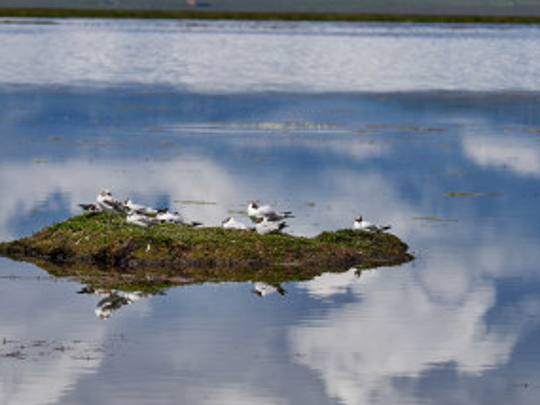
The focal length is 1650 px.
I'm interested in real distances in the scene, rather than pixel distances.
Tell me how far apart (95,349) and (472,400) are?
21.1 feet

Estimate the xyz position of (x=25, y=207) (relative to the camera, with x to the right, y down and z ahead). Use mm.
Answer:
(-6816, 132, 46000)

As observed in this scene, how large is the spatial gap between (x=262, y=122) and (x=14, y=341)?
53963 millimetres

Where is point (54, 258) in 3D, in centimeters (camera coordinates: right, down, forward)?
(-474, 123, 3615)

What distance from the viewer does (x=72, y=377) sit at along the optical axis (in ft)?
78.8

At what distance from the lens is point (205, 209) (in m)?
45.7

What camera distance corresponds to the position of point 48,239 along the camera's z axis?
3708 cm

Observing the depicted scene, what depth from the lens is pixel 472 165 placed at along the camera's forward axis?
6099 cm

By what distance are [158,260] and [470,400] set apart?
12965 millimetres

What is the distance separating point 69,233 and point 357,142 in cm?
3408

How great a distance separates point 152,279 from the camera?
111 ft

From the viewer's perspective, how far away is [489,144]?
69956mm

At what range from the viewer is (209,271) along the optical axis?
114 ft

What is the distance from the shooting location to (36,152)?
62457mm

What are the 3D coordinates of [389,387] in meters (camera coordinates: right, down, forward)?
(1.75, 2.70, 24.06)

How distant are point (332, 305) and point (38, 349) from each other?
7.05 meters

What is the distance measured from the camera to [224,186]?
5188cm
